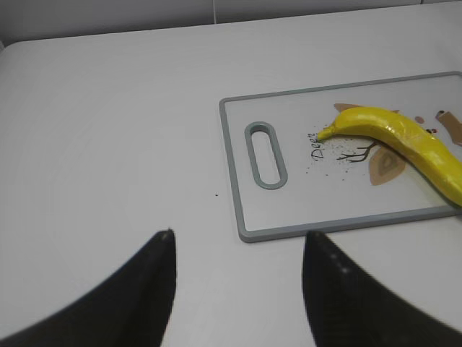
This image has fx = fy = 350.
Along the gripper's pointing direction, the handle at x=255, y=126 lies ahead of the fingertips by 0.363 meters.
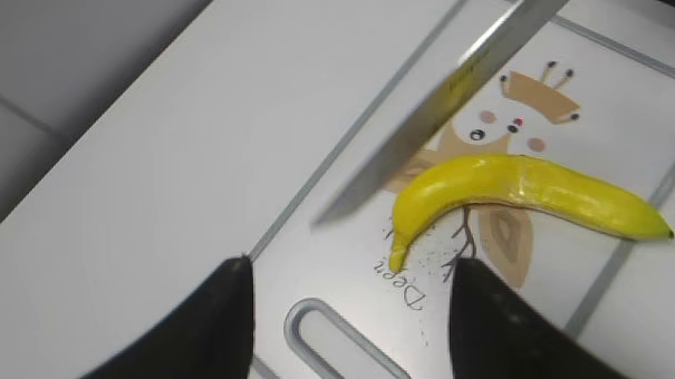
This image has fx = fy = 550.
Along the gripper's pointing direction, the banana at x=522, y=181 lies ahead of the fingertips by 0.251 meters.
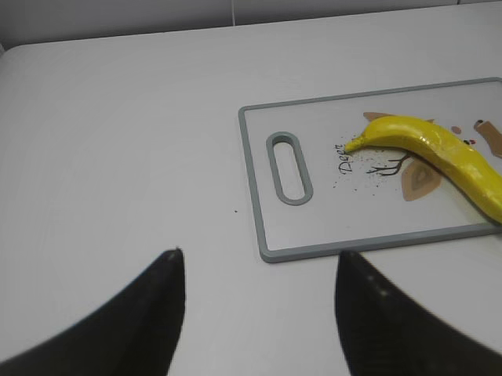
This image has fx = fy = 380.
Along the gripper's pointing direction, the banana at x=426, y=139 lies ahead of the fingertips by 0.308 meters.
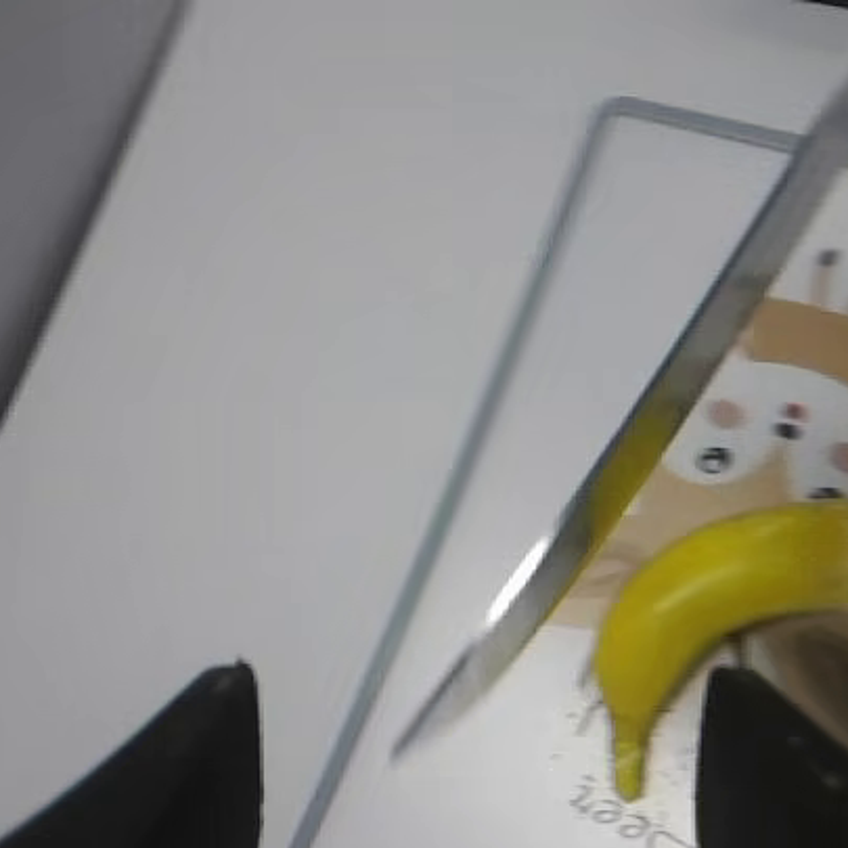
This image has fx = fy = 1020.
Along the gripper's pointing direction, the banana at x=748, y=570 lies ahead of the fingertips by 0.192 meters.
